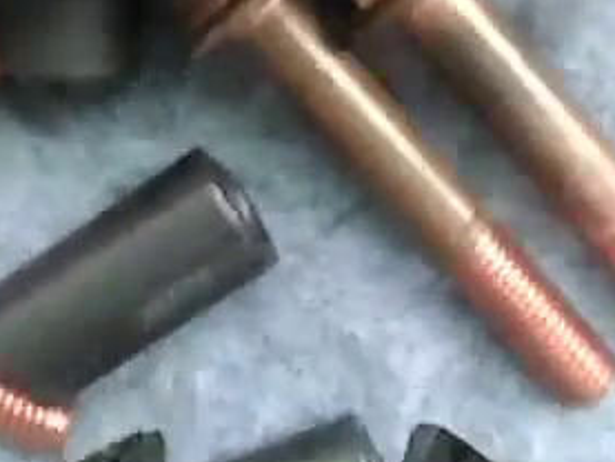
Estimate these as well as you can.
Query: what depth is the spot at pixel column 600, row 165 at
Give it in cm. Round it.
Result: Roughly 12 centimetres
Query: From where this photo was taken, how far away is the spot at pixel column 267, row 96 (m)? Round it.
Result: Roughly 0.13 metres
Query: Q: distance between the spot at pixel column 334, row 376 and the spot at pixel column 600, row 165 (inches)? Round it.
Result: Roughly 2 inches
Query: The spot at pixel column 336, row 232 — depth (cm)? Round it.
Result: Roughly 13 centimetres
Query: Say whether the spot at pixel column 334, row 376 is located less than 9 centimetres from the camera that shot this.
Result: No
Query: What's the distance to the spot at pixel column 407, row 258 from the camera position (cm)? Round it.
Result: Roughly 13 centimetres
